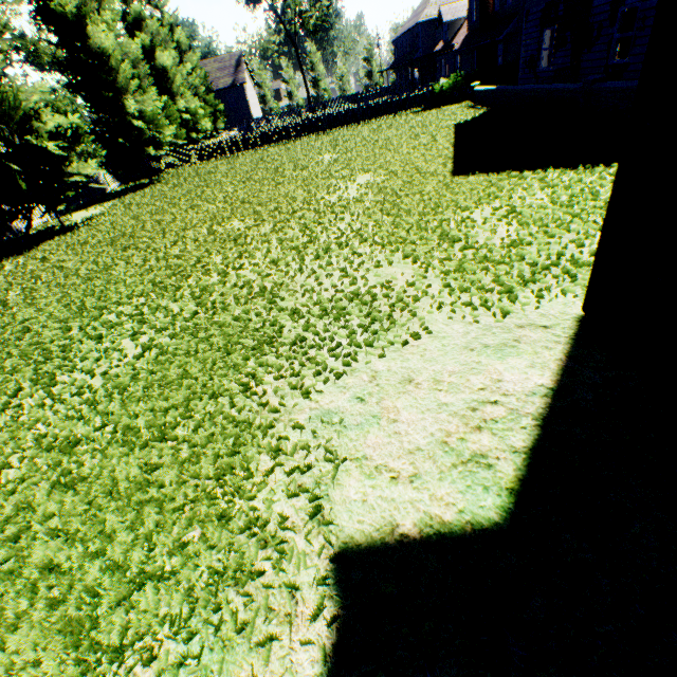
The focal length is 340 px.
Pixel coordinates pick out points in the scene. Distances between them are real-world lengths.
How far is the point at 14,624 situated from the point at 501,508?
330cm

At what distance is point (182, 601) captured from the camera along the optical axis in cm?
216

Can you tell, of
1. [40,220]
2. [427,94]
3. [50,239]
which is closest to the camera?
[50,239]

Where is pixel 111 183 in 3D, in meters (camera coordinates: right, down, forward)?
(-15.70, -10.72, 23.42)

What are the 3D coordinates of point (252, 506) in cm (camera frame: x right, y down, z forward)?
(-65, 127, 256)

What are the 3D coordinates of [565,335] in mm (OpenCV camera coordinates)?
(2329, -27, 3475)

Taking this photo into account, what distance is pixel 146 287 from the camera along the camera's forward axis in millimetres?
6695

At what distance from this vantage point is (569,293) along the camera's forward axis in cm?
396

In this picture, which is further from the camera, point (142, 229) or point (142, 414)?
point (142, 229)

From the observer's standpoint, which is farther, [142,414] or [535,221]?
[535,221]

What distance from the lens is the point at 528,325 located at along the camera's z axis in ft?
12.1

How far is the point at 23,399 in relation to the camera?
445cm

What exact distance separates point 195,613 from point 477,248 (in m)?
5.27

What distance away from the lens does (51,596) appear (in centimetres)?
229

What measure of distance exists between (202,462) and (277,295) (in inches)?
114

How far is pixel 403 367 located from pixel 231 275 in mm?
4190

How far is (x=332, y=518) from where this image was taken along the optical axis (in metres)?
2.40

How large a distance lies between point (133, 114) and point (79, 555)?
25.0m

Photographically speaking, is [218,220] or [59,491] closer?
[59,491]

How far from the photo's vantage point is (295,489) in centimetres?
263

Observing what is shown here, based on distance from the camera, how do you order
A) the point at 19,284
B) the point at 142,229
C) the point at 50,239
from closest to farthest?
the point at 19,284
the point at 142,229
the point at 50,239

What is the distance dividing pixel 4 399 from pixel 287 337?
12.6ft

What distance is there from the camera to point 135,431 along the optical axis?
3467 millimetres
